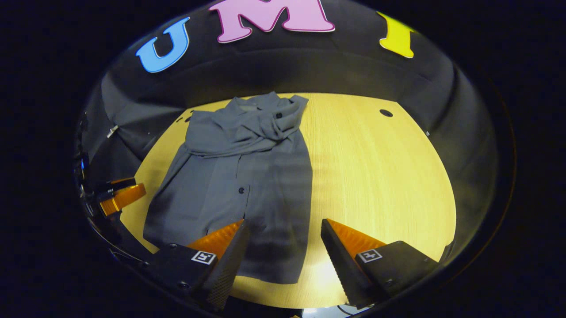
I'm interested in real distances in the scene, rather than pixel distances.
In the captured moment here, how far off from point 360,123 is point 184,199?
0.508m

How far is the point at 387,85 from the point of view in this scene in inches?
14.88

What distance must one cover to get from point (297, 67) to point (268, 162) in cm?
39.6

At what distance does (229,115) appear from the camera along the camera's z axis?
1.566ft

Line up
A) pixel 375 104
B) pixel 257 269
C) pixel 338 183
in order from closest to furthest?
pixel 257 269
pixel 338 183
pixel 375 104

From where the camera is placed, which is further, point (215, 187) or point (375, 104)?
point (375, 104)

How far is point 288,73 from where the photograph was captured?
42.4 centimetres

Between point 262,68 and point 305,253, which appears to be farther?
point 262,68

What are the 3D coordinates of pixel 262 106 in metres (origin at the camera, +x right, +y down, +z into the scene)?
(-0.079, -0.235, 0.483)

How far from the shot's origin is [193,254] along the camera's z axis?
0.061 metres

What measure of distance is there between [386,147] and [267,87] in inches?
19.36

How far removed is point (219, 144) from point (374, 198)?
36.8 cm

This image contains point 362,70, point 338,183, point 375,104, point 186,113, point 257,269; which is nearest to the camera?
point 257,269

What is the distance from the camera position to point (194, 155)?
0.337 meters

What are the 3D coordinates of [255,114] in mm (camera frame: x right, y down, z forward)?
(-72, -141, 342)

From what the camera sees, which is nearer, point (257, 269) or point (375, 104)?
point (257, 269)

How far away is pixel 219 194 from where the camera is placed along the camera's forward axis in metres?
0.254

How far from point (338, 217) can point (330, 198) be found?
0.041 m

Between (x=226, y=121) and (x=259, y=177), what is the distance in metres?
0.205

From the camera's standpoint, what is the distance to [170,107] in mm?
559

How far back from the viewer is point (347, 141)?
316 mm

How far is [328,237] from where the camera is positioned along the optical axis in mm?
112

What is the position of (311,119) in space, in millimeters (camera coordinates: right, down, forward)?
(81, -145, 392)
